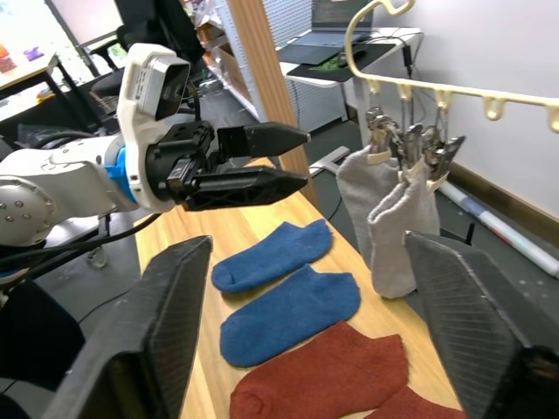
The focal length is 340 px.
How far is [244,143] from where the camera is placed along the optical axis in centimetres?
27.7

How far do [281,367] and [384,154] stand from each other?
242 millimetres

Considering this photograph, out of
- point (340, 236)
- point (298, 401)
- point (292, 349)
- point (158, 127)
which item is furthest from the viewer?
point (340, 236)

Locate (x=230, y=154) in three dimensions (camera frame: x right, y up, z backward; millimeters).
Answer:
(-42, 44, -283)

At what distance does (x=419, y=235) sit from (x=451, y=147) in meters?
0.22

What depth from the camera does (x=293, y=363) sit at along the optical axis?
359 mm

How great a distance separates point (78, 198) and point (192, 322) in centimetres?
22.3

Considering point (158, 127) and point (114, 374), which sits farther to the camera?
point (158, 127)

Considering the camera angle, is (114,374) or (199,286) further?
(199,286)

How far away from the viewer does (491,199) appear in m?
1.15

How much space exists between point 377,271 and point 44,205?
307mm

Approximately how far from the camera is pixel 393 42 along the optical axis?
1.02m

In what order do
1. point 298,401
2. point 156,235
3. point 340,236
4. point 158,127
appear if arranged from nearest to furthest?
point 158,127 < point 298,401 < point 340,236 < point 156,235

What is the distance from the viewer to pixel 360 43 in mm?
1107

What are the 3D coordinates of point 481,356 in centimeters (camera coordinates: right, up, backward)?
(4.0, -3.0, -6.7)

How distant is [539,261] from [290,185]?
106.0 centimetres

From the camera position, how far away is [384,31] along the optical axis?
3.608ft

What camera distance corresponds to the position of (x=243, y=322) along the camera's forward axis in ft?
1.34

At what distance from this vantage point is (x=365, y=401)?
0.32m

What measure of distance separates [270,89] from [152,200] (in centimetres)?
34.1

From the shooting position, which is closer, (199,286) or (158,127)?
(199,286)

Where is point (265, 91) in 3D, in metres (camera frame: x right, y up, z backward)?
(-0.023, 0.179, -0.524)

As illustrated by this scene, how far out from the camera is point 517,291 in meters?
0.07
